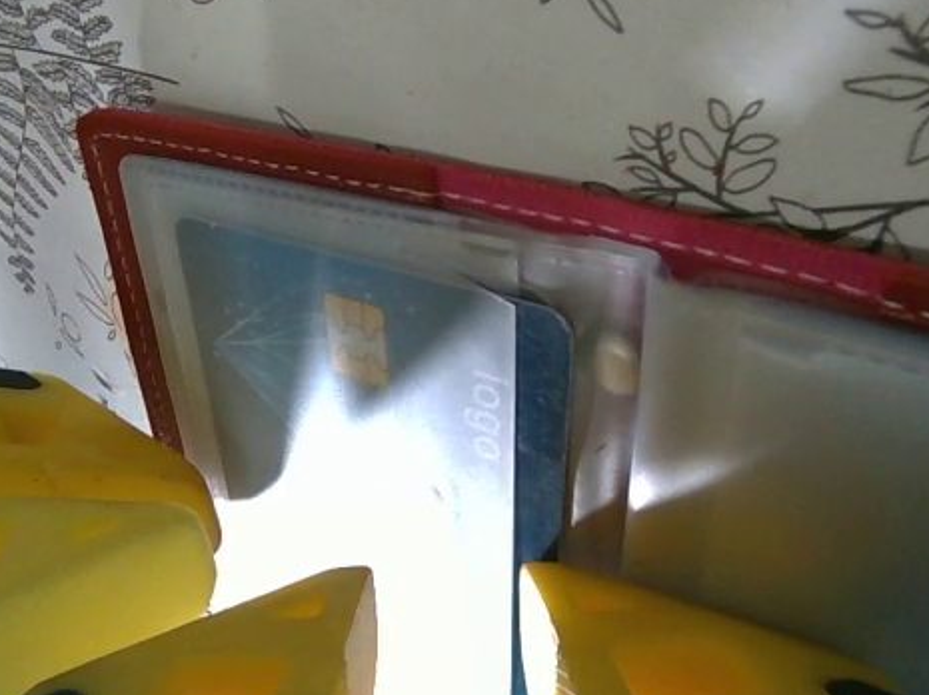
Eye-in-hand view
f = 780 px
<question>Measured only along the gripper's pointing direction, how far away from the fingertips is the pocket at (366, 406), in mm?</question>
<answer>15 mm</answer>
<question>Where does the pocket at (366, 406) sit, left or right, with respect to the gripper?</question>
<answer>left</answer>
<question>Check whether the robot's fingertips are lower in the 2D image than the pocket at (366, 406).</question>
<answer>yes</answer>
